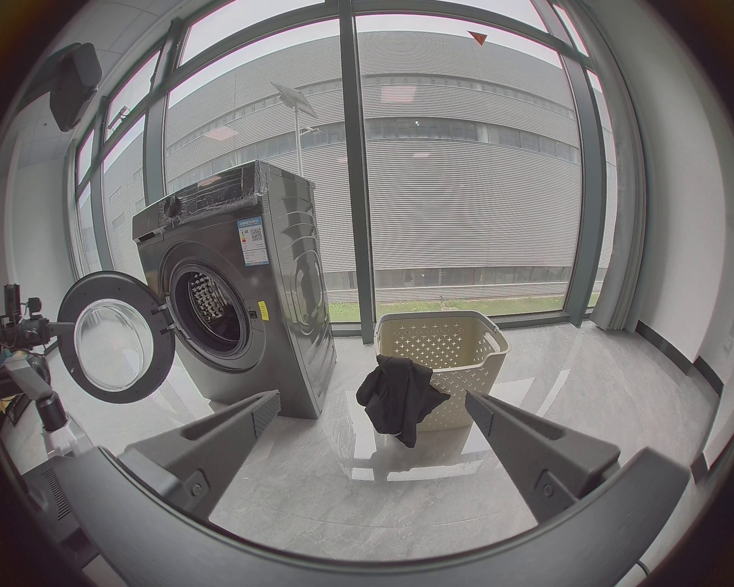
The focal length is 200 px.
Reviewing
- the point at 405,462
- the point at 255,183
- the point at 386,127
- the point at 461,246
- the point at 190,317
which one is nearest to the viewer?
the point at 255,183

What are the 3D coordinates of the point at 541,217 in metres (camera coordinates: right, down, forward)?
(1.014, -0.444, 0.884)

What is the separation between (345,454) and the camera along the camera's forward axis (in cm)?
54.0

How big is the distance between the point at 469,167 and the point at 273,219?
95.8 centimetres

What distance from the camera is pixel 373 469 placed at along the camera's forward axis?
48.5cm

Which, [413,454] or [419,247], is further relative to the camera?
[419,247]

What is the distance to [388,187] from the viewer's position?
903 millimetres

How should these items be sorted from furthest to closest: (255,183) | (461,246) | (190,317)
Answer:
(461,246), (190,317), (255,183)

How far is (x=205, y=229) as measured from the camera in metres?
0.40

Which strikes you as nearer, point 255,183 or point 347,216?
point 255,183

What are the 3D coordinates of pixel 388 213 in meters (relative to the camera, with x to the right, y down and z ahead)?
(0.108, -0.402, 0.956)

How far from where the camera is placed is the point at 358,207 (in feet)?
2.78

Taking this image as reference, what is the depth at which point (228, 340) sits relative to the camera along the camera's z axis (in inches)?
25.26

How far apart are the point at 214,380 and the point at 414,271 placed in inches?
42.21

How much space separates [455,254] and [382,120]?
0.78m

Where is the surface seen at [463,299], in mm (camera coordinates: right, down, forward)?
(577, 36, 1116)

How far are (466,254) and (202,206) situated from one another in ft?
3.74

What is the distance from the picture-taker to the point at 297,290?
565 millimetres

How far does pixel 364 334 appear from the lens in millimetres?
1096

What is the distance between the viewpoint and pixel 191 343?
577 millimetres

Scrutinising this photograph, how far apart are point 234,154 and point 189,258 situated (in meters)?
0.87

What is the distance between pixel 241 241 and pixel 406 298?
2.968 feet

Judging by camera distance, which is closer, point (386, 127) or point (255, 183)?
point (255, 183)
